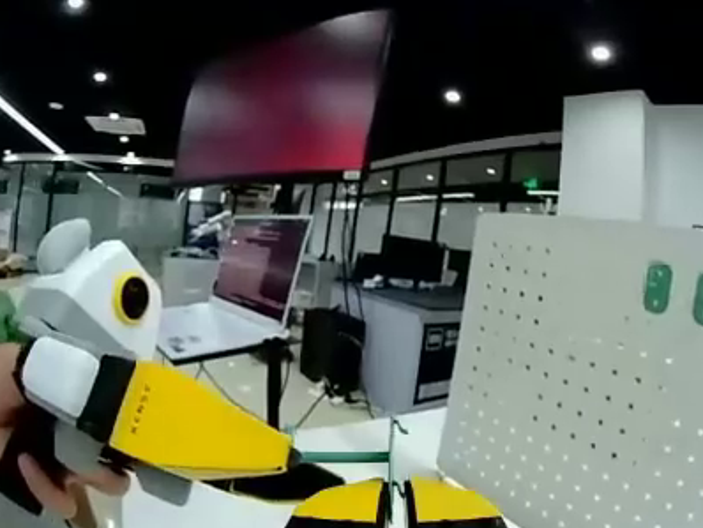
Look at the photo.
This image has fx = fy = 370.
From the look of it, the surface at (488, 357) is 41.6 cm from the camera.
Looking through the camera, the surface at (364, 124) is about 59.1 cm away.
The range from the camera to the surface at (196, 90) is 86.3 cm.
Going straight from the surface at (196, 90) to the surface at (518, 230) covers 87.7 cm.
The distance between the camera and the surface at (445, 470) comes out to 45.4 cm.
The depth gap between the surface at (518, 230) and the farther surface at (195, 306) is 51.5 cm.
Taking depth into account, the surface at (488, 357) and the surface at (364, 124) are 41.2 cm apart.
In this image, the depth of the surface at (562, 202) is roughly 248.2 cm.
